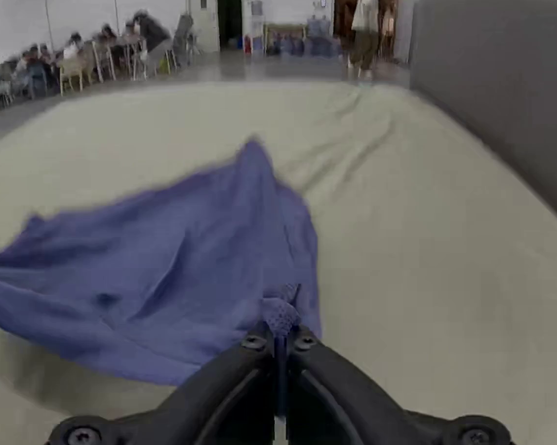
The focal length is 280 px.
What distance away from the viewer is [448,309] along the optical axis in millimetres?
289

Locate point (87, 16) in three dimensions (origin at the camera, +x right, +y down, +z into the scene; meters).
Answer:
(-5.073, -5.320, 4.723)

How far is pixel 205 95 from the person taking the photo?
99.7 centimetres

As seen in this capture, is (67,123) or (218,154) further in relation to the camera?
(67,123)

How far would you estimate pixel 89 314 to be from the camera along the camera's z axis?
25.0 cm

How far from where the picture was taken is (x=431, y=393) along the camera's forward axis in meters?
0.217

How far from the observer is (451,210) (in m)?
0.435

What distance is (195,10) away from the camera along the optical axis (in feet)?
16.710

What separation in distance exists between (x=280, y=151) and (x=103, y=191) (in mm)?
387

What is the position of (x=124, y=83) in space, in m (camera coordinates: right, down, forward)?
(-2.618, -2.315, 3.828)

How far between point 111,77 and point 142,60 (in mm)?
1221

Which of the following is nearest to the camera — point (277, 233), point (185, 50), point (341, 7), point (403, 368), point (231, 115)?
point (403, 368)

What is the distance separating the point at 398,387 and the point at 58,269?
1.468 feet

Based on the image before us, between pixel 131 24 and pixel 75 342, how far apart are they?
676.7 centimetres

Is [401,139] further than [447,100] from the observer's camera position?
No

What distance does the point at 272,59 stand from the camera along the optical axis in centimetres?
501.5

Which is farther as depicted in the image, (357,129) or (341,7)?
(341,7)

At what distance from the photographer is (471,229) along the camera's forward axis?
39.6 centimetres

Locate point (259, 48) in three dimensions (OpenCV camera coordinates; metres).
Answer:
(-0.439, -4.038, 5.583)

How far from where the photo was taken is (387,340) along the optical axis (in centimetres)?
26.8

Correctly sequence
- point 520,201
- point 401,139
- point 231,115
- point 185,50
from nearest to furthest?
point 520,201 → point 401,139 → point 231,115 → point 185,50

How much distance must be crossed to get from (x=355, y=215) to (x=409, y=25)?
6.631 meters

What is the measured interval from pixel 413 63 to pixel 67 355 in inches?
58.24
